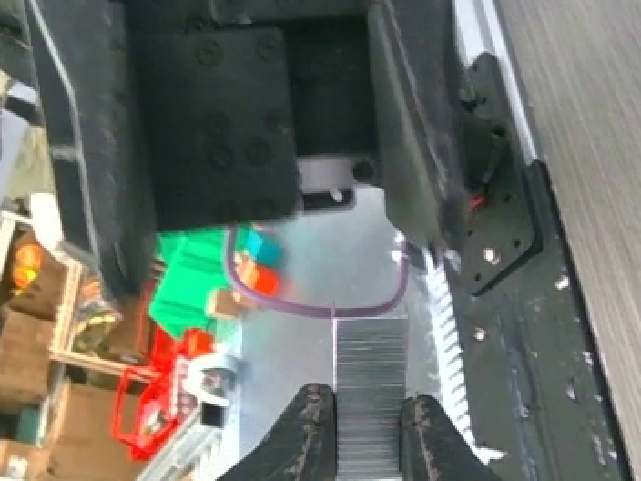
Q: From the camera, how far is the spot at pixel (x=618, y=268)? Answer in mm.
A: Roughly 431 millimetres.
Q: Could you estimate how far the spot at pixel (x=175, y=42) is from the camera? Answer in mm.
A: The camera is 202 millimetres from the spot at pixel (x=175, y=42).
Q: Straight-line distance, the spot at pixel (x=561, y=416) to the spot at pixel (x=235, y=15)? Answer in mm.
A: Roughly 317 millimetres.
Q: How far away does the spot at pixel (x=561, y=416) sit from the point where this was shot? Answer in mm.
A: It's 430 millimetres away.
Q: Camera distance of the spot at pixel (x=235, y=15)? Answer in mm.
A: Its depth is about 201 millimetres.
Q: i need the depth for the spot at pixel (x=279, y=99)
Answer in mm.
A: 206 millimetres, roughly.
